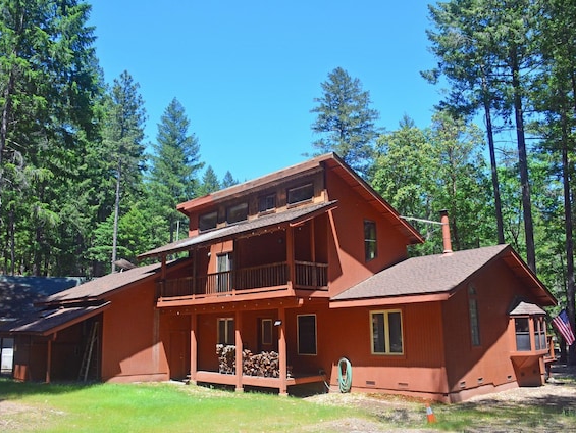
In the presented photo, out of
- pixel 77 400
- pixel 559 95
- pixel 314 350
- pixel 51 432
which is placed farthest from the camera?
pixel 559 95

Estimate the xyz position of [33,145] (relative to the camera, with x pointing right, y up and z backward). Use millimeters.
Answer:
(-13530, 3761, -26481)

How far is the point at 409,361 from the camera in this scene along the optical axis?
49.2 ft

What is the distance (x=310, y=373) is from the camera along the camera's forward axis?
17.2 meters

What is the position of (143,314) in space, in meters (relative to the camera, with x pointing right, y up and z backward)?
(-6.00, -4.03, -20.71)

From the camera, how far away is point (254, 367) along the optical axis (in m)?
17.4

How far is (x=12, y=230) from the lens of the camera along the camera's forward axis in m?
41.7

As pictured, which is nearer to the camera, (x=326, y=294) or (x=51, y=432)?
(x=51, y=432)

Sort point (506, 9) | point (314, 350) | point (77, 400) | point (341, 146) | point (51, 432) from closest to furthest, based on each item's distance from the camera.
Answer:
point (51, 432), point (77, 400), point (314, 350), point (506, 9), point (341, 146)

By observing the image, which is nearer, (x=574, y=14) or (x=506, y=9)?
(x=574, y=14)

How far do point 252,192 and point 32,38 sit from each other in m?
13.8

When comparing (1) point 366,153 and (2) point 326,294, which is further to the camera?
(1) point 366,153

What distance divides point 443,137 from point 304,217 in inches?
810

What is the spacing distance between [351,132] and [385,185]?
34.7 ft

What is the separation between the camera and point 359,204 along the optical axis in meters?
19.1

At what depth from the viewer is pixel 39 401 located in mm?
14231

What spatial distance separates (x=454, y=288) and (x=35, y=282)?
27.5 m

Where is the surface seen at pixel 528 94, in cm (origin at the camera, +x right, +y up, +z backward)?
(1166, 590, -2435)

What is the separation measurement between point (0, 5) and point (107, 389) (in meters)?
18.5

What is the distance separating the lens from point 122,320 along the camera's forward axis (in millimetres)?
20015

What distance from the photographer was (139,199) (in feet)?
169

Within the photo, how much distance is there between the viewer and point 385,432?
10.1m

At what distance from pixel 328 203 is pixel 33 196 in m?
16.4
